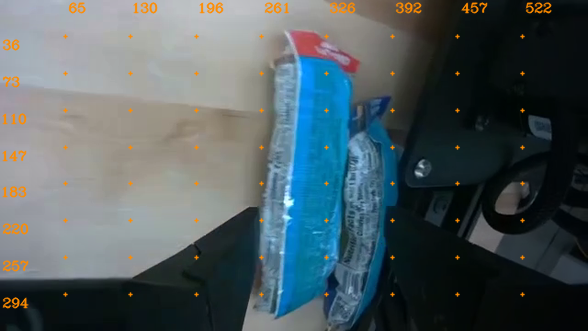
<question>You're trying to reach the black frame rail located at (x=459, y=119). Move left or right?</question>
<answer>Aligning the TCP with the black frame rail located at (x=459, y=119) requires a shift to the right.</answer>
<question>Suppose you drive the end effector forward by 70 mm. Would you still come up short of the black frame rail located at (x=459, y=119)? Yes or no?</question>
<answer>No</answer>
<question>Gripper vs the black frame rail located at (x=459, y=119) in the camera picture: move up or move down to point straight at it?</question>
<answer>To be aimed dead at the black frame rail located at (x=459, y=119), I should move in my camera view up.</answer>
